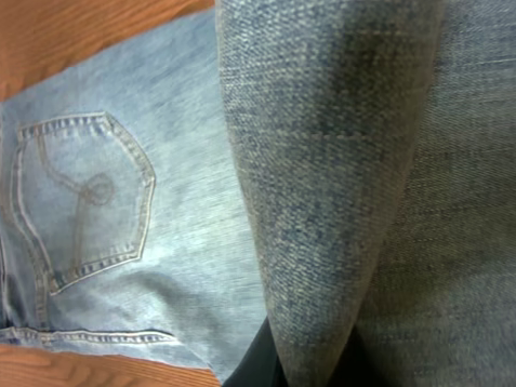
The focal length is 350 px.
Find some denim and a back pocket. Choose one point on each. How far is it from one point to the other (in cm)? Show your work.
Denim: at (111, 271), depth ≈ 28.5 cm
Back pocket: at (83, 177), depth ≈ 27.7 cm
Offset in the image plane ≈ 7.9 cm
Depth offset = 28.5 - 27.7 = 0.8 cm
Distance = √(offset in the image plane² + depth offset²) = √(7.9² + 0.8²) = 7.9 cm
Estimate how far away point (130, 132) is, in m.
0.252
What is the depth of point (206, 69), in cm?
22.0
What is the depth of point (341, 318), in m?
0.076
